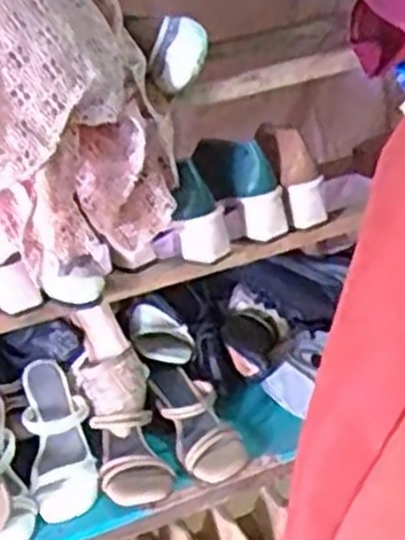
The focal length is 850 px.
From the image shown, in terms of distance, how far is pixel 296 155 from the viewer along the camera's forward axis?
111.2 centimetres

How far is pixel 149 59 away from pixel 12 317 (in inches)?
12.94

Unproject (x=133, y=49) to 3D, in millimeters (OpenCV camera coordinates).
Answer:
(-74, -232, 925)

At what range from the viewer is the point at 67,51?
81.2cm

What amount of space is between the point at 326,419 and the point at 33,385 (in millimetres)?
387

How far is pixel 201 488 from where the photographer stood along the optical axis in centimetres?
105.7

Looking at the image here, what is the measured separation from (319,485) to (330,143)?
76.4 cm

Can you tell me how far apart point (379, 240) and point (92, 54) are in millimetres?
374

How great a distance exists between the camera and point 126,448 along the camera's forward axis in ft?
3.585

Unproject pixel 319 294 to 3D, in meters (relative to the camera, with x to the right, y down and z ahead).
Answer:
(0.172, 0.037, 1.274)

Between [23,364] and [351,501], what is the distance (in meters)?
0.479

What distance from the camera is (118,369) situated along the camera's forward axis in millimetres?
1090

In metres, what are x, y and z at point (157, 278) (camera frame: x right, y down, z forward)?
(-0.057, 0.011, 1.072)

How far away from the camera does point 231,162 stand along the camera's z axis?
3.557 feet

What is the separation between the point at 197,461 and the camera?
106.7 centimetres

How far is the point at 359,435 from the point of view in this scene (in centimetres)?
101.3

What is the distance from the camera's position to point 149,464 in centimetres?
106.0

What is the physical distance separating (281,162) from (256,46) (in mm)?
217
